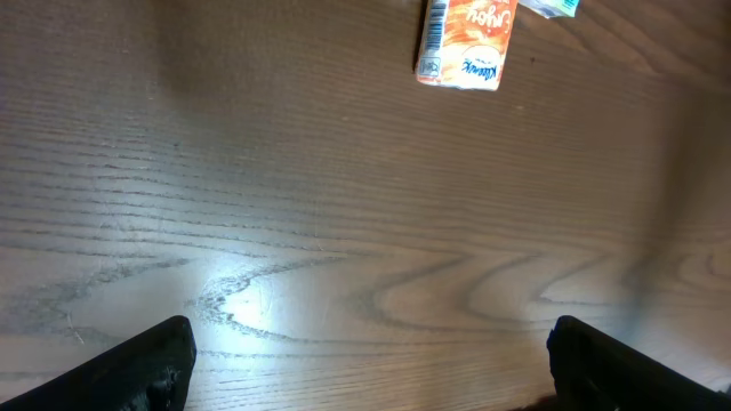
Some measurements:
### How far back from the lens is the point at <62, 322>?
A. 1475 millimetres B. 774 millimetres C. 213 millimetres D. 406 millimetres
C.

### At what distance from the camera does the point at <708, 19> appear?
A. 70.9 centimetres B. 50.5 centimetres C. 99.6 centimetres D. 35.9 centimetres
D.

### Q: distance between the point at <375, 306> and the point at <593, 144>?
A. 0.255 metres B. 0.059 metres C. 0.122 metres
A.

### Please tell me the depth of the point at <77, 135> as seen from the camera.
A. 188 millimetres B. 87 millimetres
A.

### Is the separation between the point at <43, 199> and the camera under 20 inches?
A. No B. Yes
B.

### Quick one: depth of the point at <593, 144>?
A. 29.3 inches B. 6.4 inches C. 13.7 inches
C.

